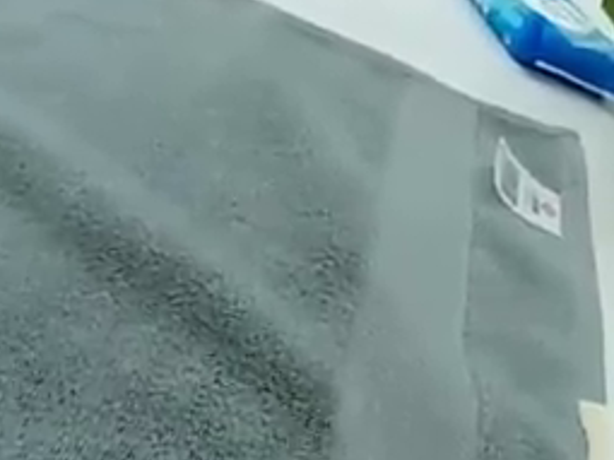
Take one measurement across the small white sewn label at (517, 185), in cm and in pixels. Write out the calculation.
Actual size ≈ 4.3 cm
Edges: (493, 161), (560, 227)
Size in the image = √((560 - 493)² + (227 - 161)²) = 94 px
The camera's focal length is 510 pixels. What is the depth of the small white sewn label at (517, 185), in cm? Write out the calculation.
Depth = focal length · actual size / size in the image = 510 · 4.3 / 94 = 23.3 cm
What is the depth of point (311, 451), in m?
0.12
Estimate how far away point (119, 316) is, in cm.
11.7
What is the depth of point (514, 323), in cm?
16.9
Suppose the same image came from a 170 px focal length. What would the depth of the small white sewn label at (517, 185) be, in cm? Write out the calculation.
Depth = focal length · actual size / size in the image = 170 · 4.3 / 94 = 7.8 cm
